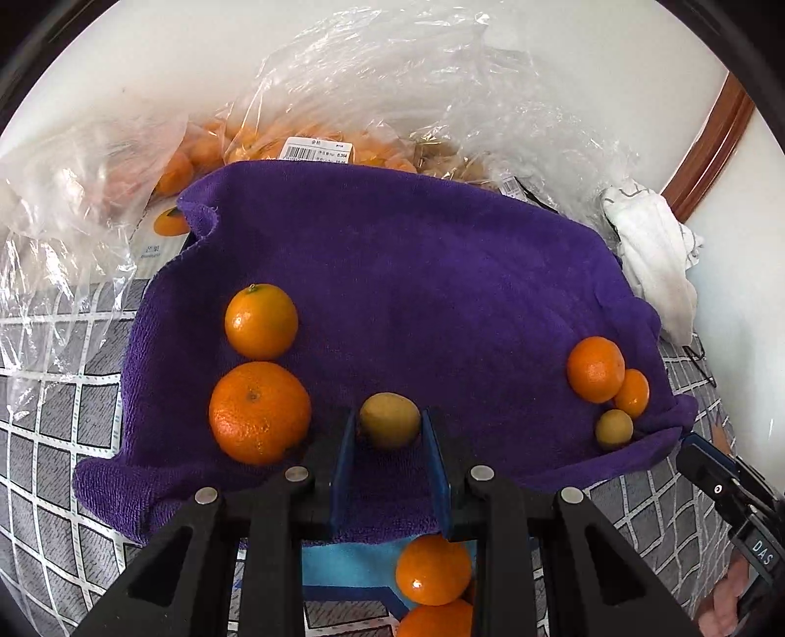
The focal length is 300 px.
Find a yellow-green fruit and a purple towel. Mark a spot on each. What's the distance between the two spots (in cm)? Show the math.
Yellow-green fruit: at (388, 416), depth ≈ 11.7 cm
Purple towel: at (454, 297), depth ≈ 18.3 cm
Difference in the image plane ≈ 7.0 cm
Depth difference = 18.3 - 11.7 = 6.6 cm
Distance = √(difference in the image plane² + depth difference²) = √(7.0² + 6.6²) = 9.6 cm
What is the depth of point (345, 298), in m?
0.163
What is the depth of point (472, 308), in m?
0.181
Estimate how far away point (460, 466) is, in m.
0.084
